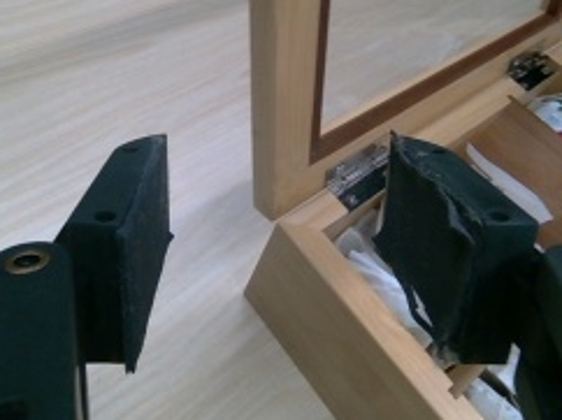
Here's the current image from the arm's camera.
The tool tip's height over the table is 14.4 cm.
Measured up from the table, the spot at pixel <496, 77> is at 7.5 cm.
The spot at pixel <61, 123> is 0.0 cm above the table.
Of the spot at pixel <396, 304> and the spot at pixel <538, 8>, the spot at pixel <538, 8> is higher.
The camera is 23.6 cm above the table.
